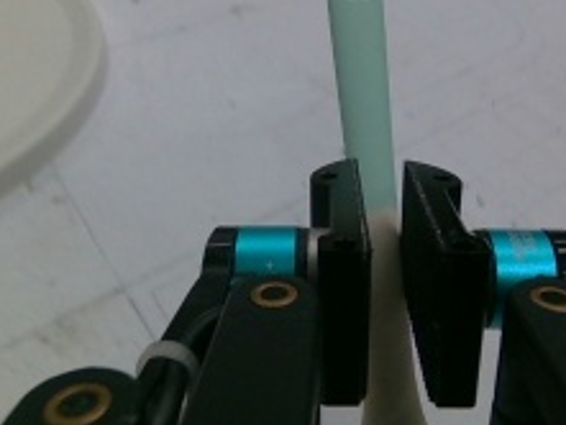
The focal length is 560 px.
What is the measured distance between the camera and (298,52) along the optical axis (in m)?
0.280

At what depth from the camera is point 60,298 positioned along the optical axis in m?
0.185

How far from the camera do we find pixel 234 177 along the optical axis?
8.75 inches

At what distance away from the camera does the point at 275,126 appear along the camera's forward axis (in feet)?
0.796

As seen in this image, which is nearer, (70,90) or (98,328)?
(98,328)

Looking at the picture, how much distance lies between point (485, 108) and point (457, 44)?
2.18 inches

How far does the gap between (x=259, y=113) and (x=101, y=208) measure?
0.080 meters

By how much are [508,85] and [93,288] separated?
21.8 centimetres

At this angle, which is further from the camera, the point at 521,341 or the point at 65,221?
the point at 65,221

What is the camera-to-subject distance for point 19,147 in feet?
0.690

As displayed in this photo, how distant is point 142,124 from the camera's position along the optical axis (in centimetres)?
23.7

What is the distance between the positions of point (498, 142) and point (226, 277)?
7.85 inches

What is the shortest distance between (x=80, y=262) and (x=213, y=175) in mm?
59

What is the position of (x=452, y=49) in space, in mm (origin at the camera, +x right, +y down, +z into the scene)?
(93, -89, 293)

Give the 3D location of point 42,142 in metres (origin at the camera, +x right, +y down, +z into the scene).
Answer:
(-0.090, -0.027, 0.215)

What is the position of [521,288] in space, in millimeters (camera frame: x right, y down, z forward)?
(32, 10, 73)

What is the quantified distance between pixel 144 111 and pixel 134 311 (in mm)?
97

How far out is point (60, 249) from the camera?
196mm

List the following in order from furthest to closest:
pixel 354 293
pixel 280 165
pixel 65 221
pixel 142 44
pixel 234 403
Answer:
pixel 142 44 → pixel 280 165 → pixel 65 221 → pixel 354 293 → pixel 234 403

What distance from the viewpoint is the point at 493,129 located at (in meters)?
0.253

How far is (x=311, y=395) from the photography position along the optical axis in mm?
56

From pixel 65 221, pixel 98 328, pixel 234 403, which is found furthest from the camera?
pixel 65 221

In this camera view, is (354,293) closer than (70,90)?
Yes
